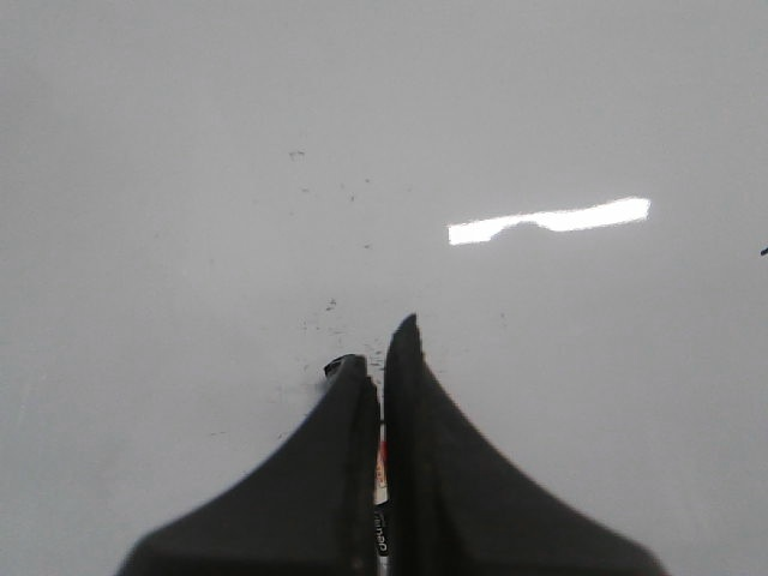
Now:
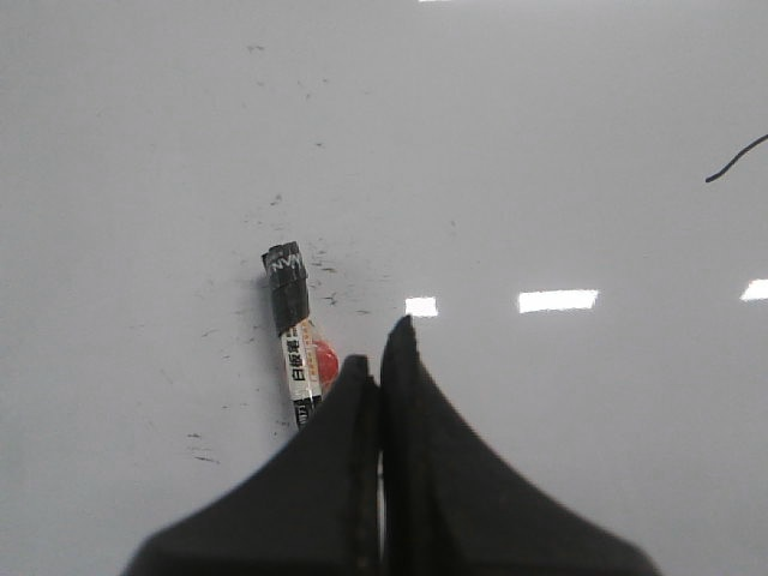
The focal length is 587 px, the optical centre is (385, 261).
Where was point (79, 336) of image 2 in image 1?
[169, 445]
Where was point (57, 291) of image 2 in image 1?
[144, 405]
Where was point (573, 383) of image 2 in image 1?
[626, 466]
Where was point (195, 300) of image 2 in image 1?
[266, 406]
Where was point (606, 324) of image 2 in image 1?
[658, 407]
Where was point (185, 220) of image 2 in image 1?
[249, 331]
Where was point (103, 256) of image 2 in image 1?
[180, 370]
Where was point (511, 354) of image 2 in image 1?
[566, 441]
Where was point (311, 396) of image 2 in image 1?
[381, 502]
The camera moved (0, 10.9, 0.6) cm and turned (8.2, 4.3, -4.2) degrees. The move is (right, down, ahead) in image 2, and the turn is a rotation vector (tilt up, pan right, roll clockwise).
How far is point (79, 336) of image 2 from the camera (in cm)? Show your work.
Same point in image 1: (169, 445)
Lens distortion: small
Corrected for the turn = (169, 445) rotated by (-8.2, -4.3, 4.2) degrees = (86, 530)
Disparity in y = 530 − 336 = 194 px
Pixels from centre = 530 − 261 = 269 px
Depth = (focal length × move down − pixels from centre × move ahead) ÷ disparity = (587 × 10.9 − 269 × 0.6) ÷ 194 = (6398.3 − 161.4) ÷ 194 = 6236.9 ÷ 194 = 32.1 cm
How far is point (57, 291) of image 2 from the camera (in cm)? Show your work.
Same point in image 1: (144, 405)
Lens distortion: small
Corrected for the turn = (144, 405) rotated by (-8.2, -4.3, 4.2) degrees = (64, 483)
Disparity in y = 483 − 291 = 192 px
Pixels from centre = 483 − 261 = 222 px
Depth = (focal length × move down − pixels from centre × move ahead) ÷ disparity = (587 × 10.9 − 222 × 0.6) ÷ 192 = (6398.3 − 133.2) ÷ 192 = 6265.1 ÷ 192 = 32.6 cm
